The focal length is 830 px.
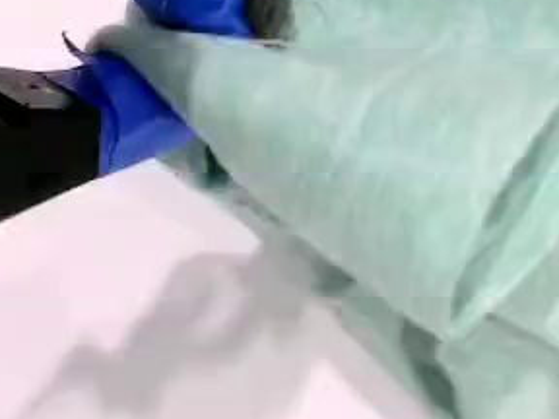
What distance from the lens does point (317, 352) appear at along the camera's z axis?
0.614 feet

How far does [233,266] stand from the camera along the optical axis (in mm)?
202

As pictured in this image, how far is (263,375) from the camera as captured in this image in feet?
0.63

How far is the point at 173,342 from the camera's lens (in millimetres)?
205

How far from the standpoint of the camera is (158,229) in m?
0.21

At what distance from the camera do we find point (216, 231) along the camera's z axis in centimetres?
20.7

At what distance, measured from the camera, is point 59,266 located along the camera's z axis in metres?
0.23

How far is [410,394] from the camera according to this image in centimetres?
17.6
